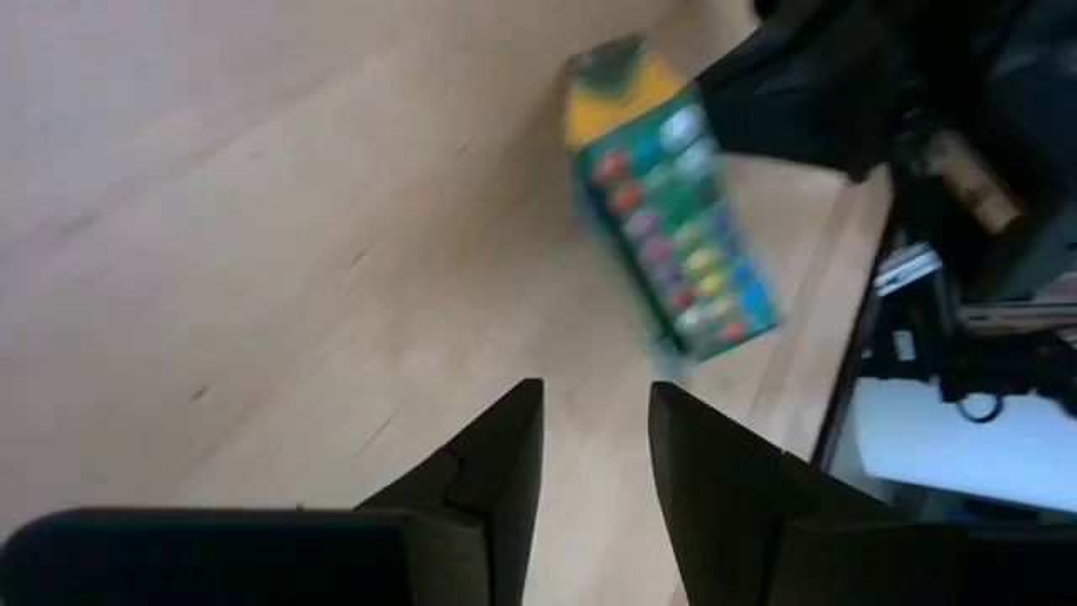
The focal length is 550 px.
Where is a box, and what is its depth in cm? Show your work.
Position in the image: (665, 212)
Opposite edges: (601, 220), (721, 178)
Span in the image = √((721 − 601)² + (220 − 178)²) = 127 px
Physical span ≈ 2.8 cm
Distance = focal length × physical span / span in the image = 550 × 2.8 / 127 = 12.1 cm
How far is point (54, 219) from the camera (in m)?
0.100
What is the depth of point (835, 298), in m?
0.400
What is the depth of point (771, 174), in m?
0.324
